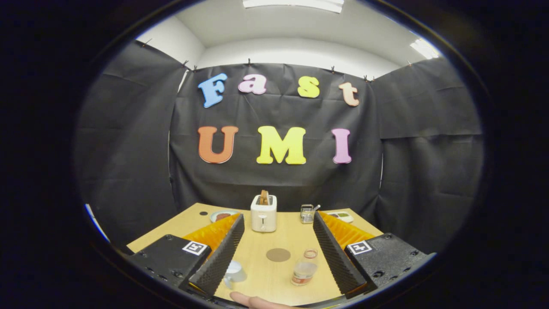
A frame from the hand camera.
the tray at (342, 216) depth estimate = 0.749 meters
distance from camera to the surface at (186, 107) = 0.942 meters
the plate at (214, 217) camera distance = 0.662 meters
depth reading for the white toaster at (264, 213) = 0.585 meters
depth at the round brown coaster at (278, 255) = 0.408 meters
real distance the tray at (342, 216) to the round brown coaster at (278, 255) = 0.521 meters
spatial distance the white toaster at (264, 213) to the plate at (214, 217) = 0.318 meters
